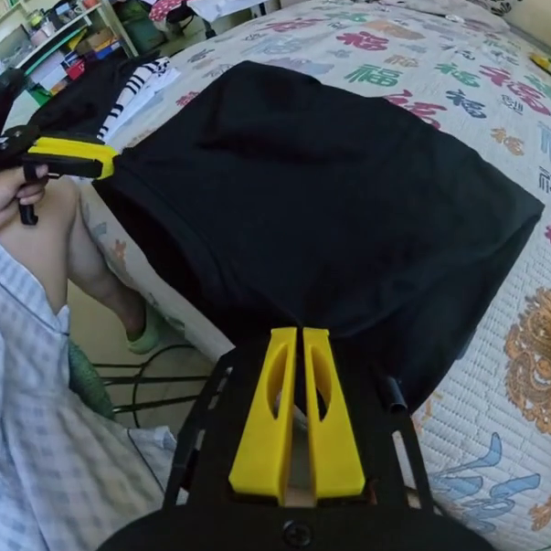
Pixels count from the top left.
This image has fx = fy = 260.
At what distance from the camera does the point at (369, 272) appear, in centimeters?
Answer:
In camera coordinates, the point at (369, 272) has a depth of 20.0 centimeters.
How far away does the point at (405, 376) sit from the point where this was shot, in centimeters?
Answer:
From the lens, the point at (405, 376) is about 16.6 centimeters away.
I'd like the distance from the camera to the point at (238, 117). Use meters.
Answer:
The point at (238, 117) lies at roughly 0.318 meters from the camera.
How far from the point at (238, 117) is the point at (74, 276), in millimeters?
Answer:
The direct distance between the point at (74, 276) and the point at (238, 117) works out to 387 millimeters.
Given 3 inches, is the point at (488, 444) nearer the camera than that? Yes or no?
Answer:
No.
